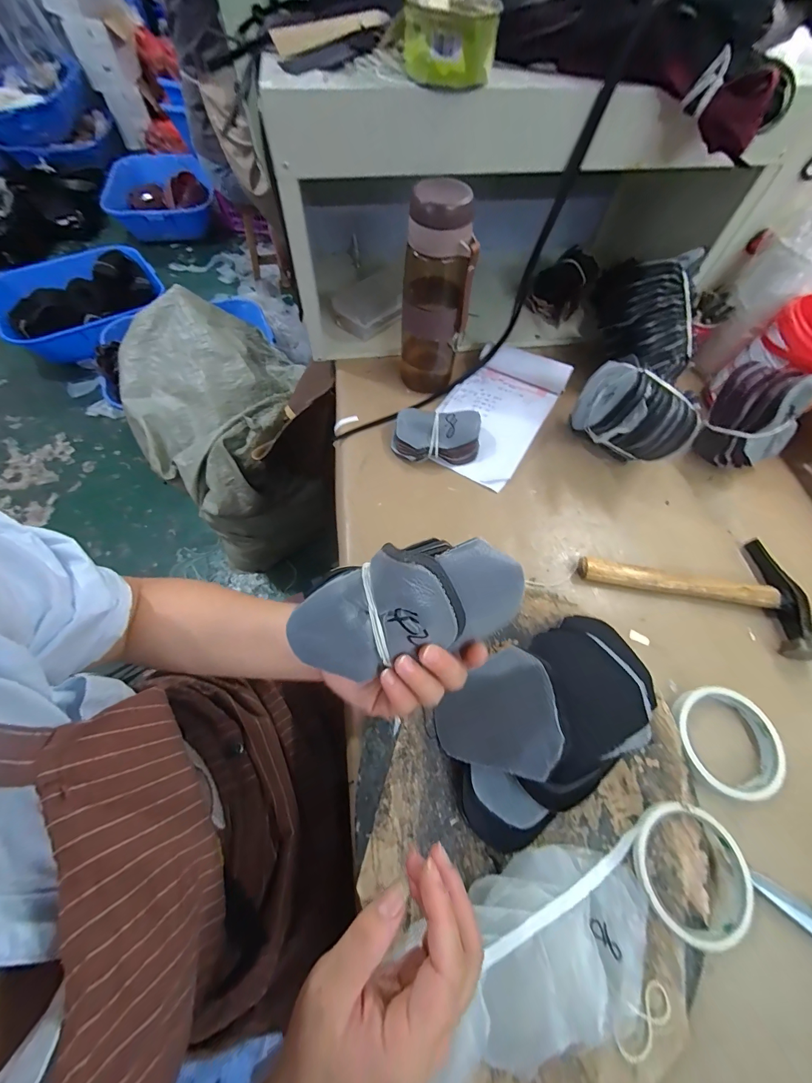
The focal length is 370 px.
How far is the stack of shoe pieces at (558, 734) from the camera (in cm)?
30.8
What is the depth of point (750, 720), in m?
0.333
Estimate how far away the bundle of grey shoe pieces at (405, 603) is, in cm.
23.6
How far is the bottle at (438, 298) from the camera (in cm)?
46.3
